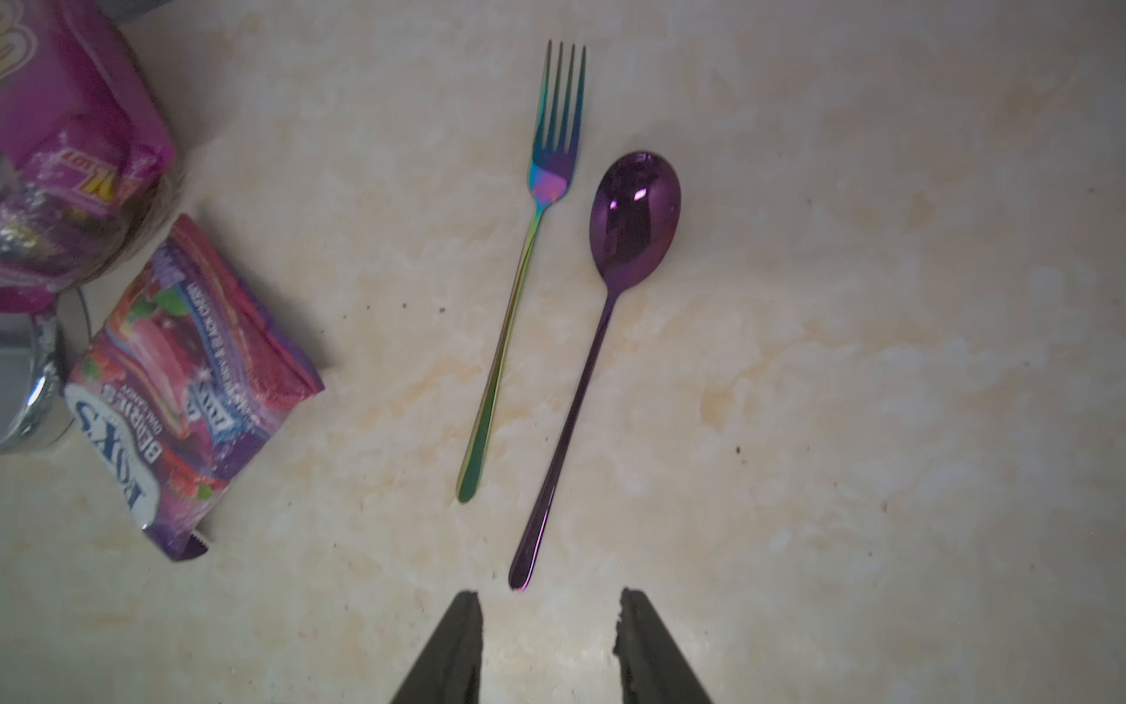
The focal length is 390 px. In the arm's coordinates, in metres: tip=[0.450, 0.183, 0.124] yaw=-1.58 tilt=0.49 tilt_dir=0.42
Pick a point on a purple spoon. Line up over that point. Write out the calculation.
Purple spoon: at (634, 213)
Spot straight below the gripper: (615, 463)
Error right in the image ≈ 0.009 m
Error up in the image ≈ 0.110 m
Image right, in the arm's axes = (cos(yaw), sin(yaw)) = (cos(-1.58), sin(-1.58)) = (-0.009, -1.000)
Image up, in the arm's axes = (-sin(yaw), cos(yaw)) = (1.000, -0.009)
Move = error right × image right + error up × image up = 0.009 × (-0.009, -1.000) + 0.110 × (1.000, -0.009) = (0.110, -0.010) m
New position = tip + move = (0.450, 0.183) + (0.110, -0.010) = (0.560, 0.173) m
Length of the move = √(0.110² + (-0.010)²) = 0.110 m
Lined up before the move (within 0.02 m)? 0.110 ≥ 0.02, so no
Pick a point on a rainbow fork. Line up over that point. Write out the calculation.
Rainbow fork: at (528, 262)
Spot straight below the gripper: (615, 463)
Error right in the image ≈ -0.046 m
Error up in the image ≈ 0.096 m
Image right, in the arm's axes = (cos(yaw), sin(yaw)) = (cos(-1.58), sin(-1.58)) = (-0.009, -1.000)
Image up, in the arm's axes = (-sin(yaw), cos(yaw)) = (1.000, -0.009)
Move = error right × image right + error up × image up = -0.046 × (-0.009, -1.000) + 0.096 × (1.000, -0.009) = (0.096, 0.045) m
New position = tip + move = (0.450, 0.183) + (0.096, 0.045) = (0.546, 0.228) m
Length of the move = √(0.096² + 0.045²) = 0.106 m
Lined up before the move (within 0.02 m)? 0.106 ≥ 0.02, so no
